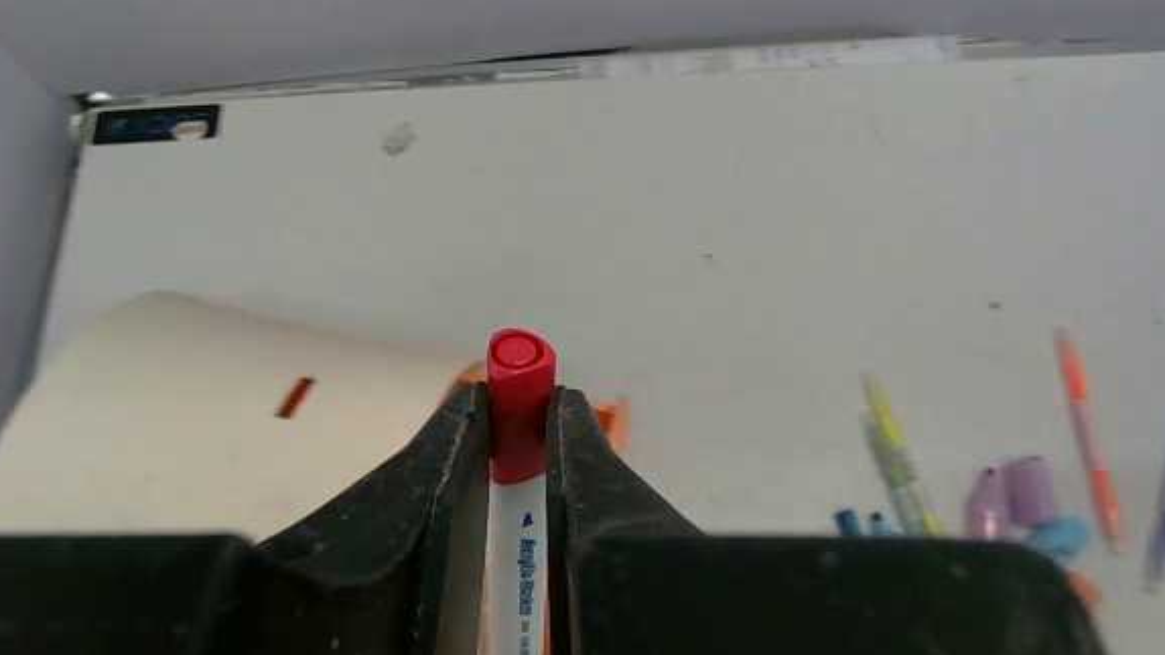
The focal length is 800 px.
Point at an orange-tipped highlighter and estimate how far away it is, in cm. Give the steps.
Position in the image: (1074, 378)
Edge pixels: (1060, 329), (1118, 551)
Apparent size = √((1118 - 1060)² + (551 - 329)²) = 229 px
Physical size ≈ 15.1 cm
Distance = focal length · physical size / apparent size = 800 · 15.1 / 229 = 52.8 cm
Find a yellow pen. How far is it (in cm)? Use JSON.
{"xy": [902, 481], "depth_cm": 52.5}
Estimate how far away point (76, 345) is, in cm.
33.6
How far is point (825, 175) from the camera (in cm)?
61.7
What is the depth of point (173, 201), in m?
0.637
